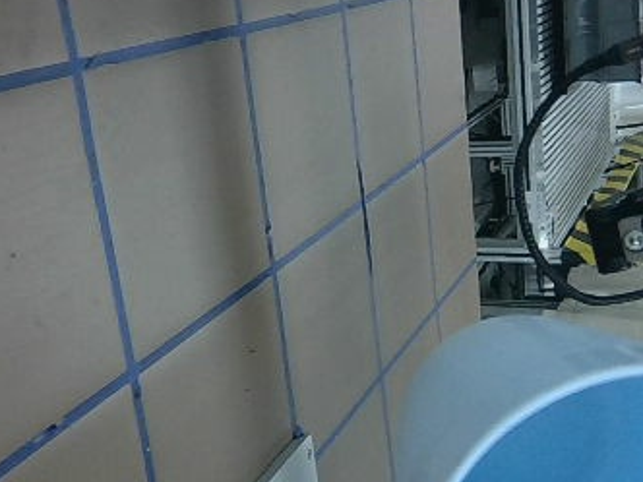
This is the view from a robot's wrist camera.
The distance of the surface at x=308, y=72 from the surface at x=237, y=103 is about 15.9 centimetres.
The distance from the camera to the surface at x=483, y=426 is 14.3 centimetres.
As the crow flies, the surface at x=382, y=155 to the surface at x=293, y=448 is 41.9 centimetres.
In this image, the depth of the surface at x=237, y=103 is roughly 84.9 centimetres.
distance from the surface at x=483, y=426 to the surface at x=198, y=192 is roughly 67.0 centimetres
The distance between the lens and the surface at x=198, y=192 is 79.5 centimetres.
